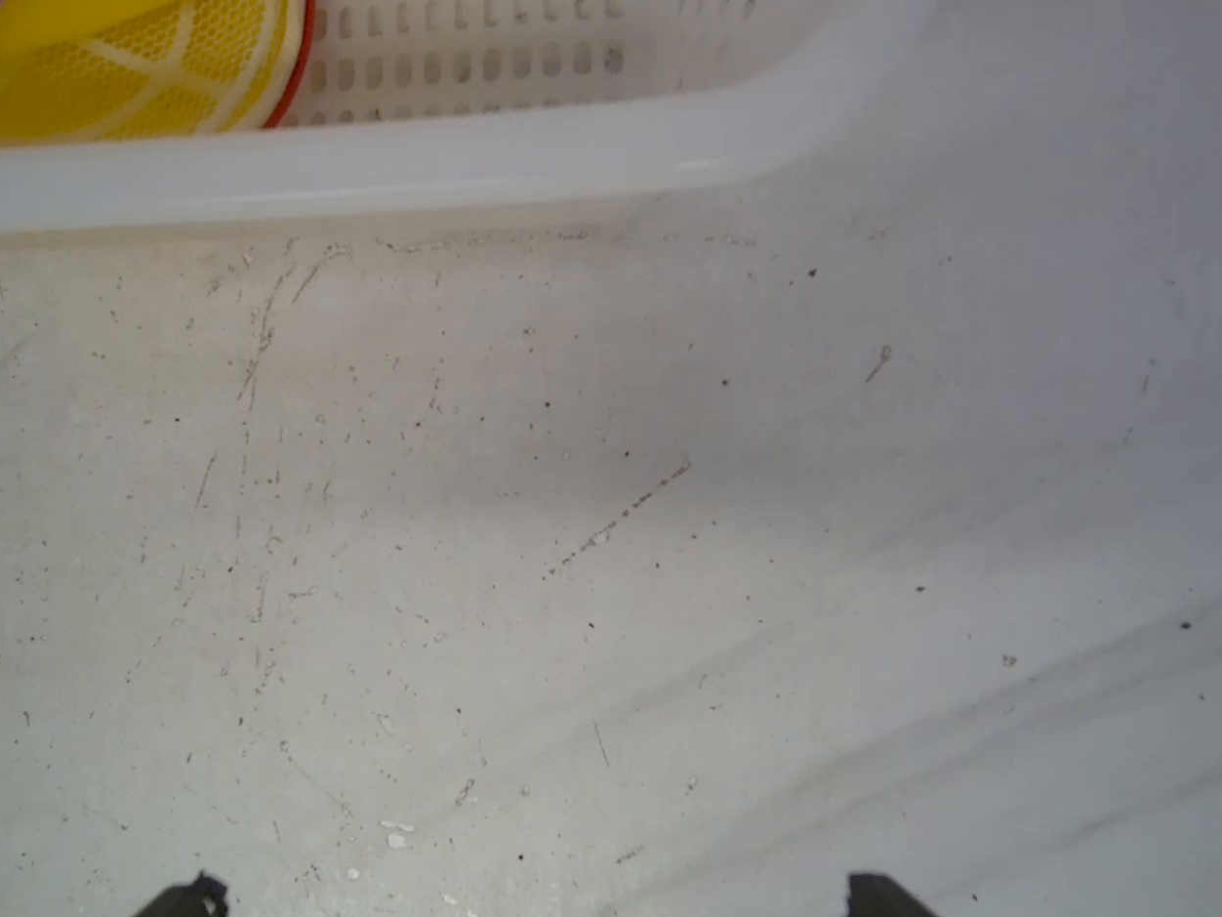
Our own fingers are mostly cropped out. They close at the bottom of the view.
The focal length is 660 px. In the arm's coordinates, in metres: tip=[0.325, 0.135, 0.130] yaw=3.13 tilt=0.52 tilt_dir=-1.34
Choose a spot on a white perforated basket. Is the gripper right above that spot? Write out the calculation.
White perforated basket: pixel (305, 171)
Where the gripper would land: (574, 729)
Offset right in the picture ~ -0.040 m
Offset up in the picture ~ 0.110 m
Picture right, in the arm's axes = (cos(yaw), sin(yaw)) = (cos(3.13), sin(3.13)) = (-1.000, 0.012)
Picture up, in the arm's axes = (-sin(yaw), cos(yaw)) = (-0.012, -1.000)
Move = offset right * picture right + offset up * picture up = -0.040 * (-1.000, 0.012) + 0.110 * (-0.012, -1.000) = (0.039, -0.110) m
Goal = tip + move = (0.325, 0.135) + (0.039, -0.110) = (0.364, 0.025) m
Distance to move = sqrt(0.039**2 + (-0.110)**2) = 0.117 m
Lined up (within 0.02 m)? 0.117 >= 0.02, so no
